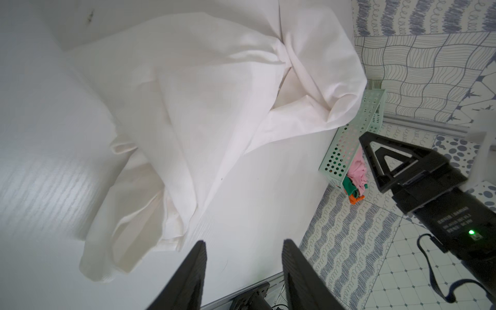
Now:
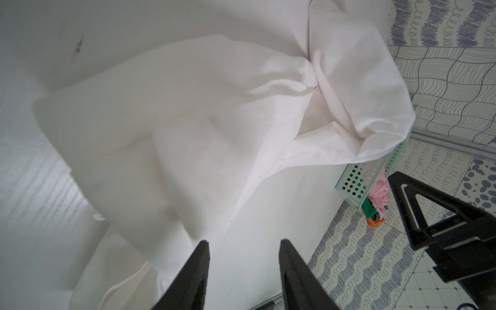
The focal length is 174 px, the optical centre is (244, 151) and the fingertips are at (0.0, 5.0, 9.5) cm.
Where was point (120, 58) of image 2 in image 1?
[123, 29]
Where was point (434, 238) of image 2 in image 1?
[395, 178]
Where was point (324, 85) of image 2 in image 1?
[296, 64]
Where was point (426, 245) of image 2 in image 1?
[390, 186]
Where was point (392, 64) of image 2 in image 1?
[346, 40]
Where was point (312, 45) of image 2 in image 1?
[284, 29]
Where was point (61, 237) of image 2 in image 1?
[73, 192]
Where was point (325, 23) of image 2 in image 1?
[292, 9]
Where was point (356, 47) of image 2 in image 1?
[318, 28]
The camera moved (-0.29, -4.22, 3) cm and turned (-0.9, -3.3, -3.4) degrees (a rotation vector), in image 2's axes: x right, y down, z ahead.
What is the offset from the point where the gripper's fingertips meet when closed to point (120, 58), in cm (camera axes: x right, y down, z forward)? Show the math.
Same point in image 1: (123, 29)
Lens distortion: small, but non-square pixels can throw off triangulation
Depth by eye ≈ 11.4 cm
Right of the camera ≈ -8.1 cm
Down from the camera ≈ -5.7 cm
From the fingertips = (right, down, depth) − fingertips = (-8.1, -5.7, 11.4) − (0.0, 5.0, 9.5) = (-8.1, -10.7, 1.9) cm
Between the fingers? no
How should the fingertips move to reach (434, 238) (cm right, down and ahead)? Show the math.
Same point in image 1: (395, 178)
Lens distortion: small
Without the rotation = (395, 178) rotated by (0.9, 3.3, 3.4) degrees = (411, 186)
Parallax in y = 186 − 238 = -52 px
Pixels from centre = 186 − 151 = 35 px
Depth = (focal length × move down − pixels from centre × move ahead) / parallax = (174 × (-4.22) − 35 × 3) / (-52) = (-734.28 − 105) / (-52) = -839.28 / (-52) = 16.1 cm
Right of the camera ≈ 17.6 cm
Down from the camera ≈ 7.6 cm
From the fingertips = (right, down, depth) − fingertips = (17.6, 7.6, 16.1) − (0.0, 5.0, 9.5) = (17.6, 2.6, 6.6) cm
Between the fingers? no
